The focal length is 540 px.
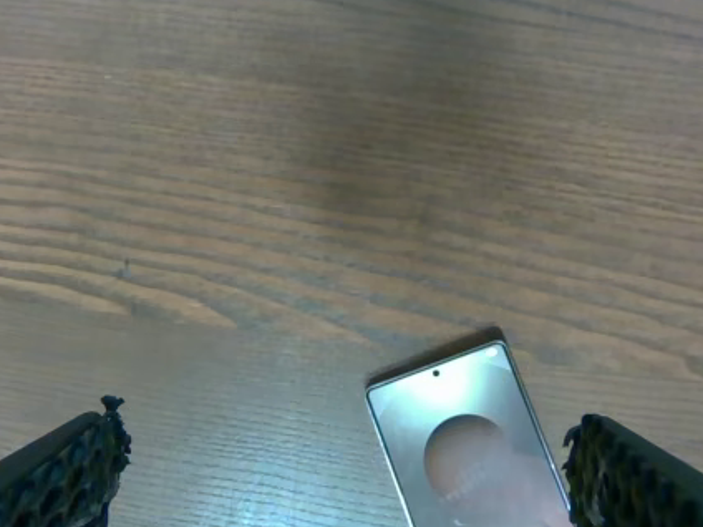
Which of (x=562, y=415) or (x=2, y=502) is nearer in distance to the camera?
(x=2, y=502)

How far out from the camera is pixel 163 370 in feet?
0.951

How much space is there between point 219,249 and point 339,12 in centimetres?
15.6

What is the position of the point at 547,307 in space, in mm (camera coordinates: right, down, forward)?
(105, 24, 290)

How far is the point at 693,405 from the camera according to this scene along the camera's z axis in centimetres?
28.2

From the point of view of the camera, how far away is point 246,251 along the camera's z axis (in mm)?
298

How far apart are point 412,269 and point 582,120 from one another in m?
0.130

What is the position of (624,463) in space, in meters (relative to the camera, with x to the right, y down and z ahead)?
(0.041, 0.030, 0.081)

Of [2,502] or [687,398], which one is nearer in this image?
[2,502]

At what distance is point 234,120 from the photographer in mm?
308

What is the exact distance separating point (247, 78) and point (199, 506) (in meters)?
0.237

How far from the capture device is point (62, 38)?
31.8cm

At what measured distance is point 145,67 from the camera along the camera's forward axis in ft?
1.030

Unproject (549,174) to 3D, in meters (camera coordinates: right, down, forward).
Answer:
(0.110, -0.049, 0.300)

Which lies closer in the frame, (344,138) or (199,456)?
(199,456)

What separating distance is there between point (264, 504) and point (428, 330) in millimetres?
125

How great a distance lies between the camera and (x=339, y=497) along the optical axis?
27.9 centimetres

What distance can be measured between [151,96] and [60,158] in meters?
0.063

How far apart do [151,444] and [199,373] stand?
45mm

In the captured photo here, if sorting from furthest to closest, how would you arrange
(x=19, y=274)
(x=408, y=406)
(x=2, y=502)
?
1. (x=19, y=274)
2. (x=408, y=406)
3. (x=2, y=502)

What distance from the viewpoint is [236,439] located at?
28.4 cm

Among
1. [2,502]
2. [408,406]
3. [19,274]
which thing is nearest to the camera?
[2,502]

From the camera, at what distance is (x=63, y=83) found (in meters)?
0.314
